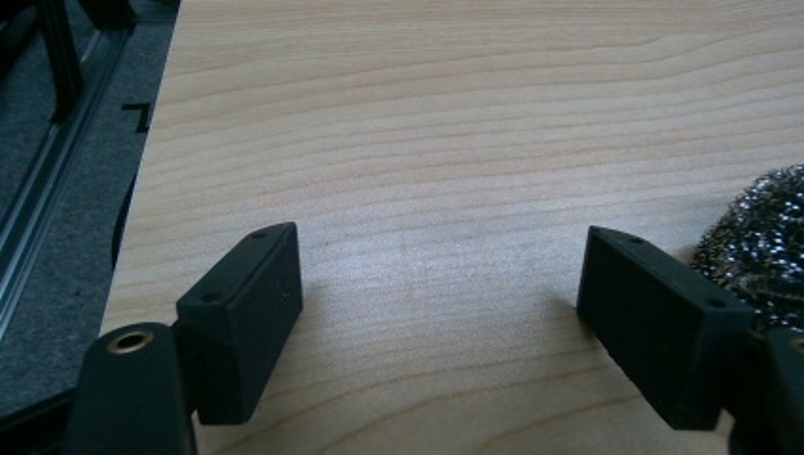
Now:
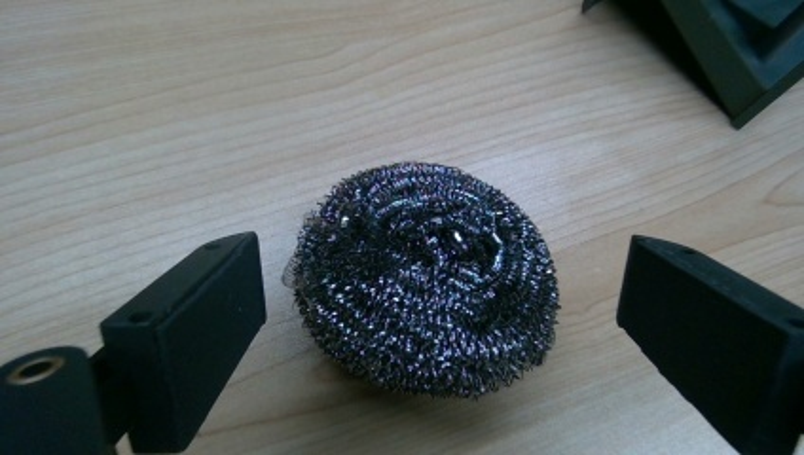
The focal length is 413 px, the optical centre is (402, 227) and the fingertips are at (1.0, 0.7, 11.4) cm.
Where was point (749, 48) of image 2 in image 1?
out of view
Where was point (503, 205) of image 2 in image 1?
out of view
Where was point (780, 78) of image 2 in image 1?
out of view
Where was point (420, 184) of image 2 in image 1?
out of view
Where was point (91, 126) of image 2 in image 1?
[398, 82]
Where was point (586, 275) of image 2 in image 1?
out of view
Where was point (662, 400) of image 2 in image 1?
out of view
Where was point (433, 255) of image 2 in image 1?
out of view
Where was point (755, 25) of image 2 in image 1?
out of view
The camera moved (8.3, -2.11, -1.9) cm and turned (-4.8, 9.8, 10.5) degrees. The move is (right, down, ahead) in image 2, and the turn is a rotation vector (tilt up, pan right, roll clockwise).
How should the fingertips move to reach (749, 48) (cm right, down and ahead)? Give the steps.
In image 1: out of view, so can't triangulate
Depth by eye ≈ 16.9 cm
Right of the camera ≈ 14.4 cm
Down from the camera ≈ -7.4 cm
Offset = (right, down, depth) − fingertips = (14.4, -7.4, 16.9) − (1.0, 0.7, 11.4) = (13.4, -8.1, 5.5) cm
Is that point where the fingertips would close? no
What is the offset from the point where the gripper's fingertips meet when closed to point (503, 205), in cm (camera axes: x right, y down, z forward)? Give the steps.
In image 1: out of view, so can't triangulate
Depth by eye ≈ 10.3 cm
Right of the camera = (x − centre x) × depth / focal length = (503 − 402) × 10.3 / 413 = 2.5 cm
Down from the camera = (y − centre y) × depth / focal length = (205 − 227) × 10.3 / 413 = -0.5 cm
Offset = (right, down, depth) − fingertips = (2.5, -0.5, 10.3) − (1.0, 0.7, 11.4) = (1.5, -1.2, -1.1) cm
Is that point where the fingertips would close? maybe
